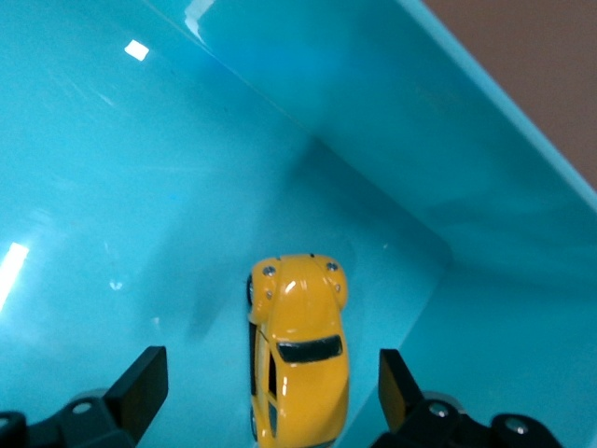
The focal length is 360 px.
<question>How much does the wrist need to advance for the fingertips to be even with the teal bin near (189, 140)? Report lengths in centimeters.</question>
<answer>1.4cm.</answer>
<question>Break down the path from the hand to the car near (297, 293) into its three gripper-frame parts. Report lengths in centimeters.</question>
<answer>Right by 0.9cm; up by 2.8cm; forward by 0.6cm.</answer>
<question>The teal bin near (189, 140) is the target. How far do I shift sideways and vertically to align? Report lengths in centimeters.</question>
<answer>Left by 4.0cm; up by 9.8cm.</answer>
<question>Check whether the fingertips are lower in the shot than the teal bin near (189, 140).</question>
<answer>Yes.</answer>
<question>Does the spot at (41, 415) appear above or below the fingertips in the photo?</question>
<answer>Below.</answer>
